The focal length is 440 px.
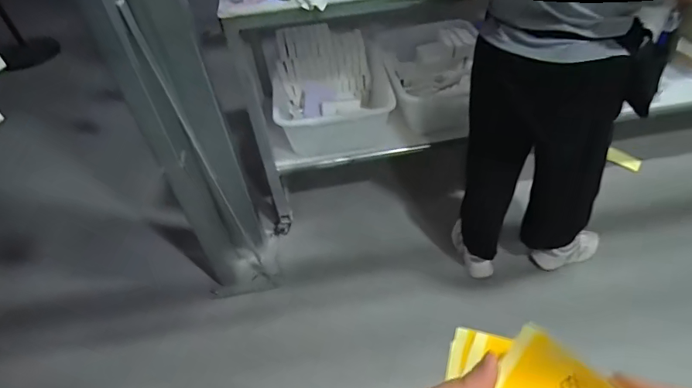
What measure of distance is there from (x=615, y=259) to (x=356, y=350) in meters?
0.955

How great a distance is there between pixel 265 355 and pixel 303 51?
3.439 feet

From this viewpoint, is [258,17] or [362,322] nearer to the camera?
[258,17]

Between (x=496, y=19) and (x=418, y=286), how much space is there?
966mm

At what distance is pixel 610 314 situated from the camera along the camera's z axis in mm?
1427

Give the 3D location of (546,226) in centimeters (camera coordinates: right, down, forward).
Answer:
(62.2, 10.2, 135.8)

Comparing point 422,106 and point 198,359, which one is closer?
point 198,359

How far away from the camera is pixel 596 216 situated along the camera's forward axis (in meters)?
1.568

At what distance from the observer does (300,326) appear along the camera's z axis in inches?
59.59

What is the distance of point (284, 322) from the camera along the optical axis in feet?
4.917

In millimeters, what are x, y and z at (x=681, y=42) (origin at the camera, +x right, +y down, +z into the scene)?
(1198, -543, 1560)

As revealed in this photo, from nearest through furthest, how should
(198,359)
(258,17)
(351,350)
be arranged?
1. (258,17)
2. (198,359)
3. (351,350)

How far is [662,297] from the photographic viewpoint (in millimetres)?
1376

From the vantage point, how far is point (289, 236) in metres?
1.653

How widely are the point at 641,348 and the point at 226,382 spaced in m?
1.328

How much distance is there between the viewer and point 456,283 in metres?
1.592

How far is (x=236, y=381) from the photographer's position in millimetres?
1400

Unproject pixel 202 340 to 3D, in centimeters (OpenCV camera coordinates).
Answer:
(-46.1, 47.1, 140.2)

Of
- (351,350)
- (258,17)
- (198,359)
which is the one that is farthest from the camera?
(351,350)

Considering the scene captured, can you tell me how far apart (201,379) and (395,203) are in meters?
0.895

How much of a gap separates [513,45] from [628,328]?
1.051m

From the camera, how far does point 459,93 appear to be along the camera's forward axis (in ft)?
5.099

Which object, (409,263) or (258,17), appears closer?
(258,17)
